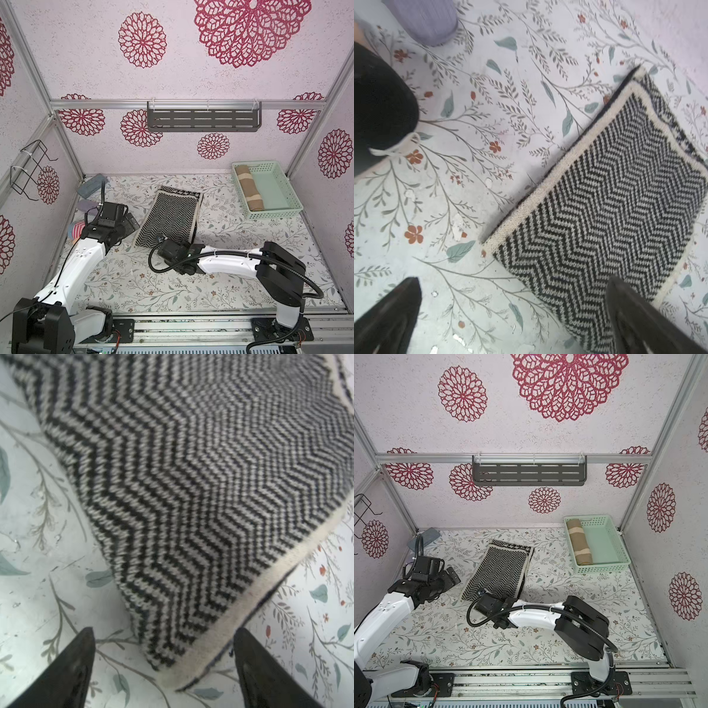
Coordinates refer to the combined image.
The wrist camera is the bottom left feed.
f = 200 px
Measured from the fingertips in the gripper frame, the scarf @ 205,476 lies 3 centimeters right, 5 centimeters up and 10 centimeters forward.
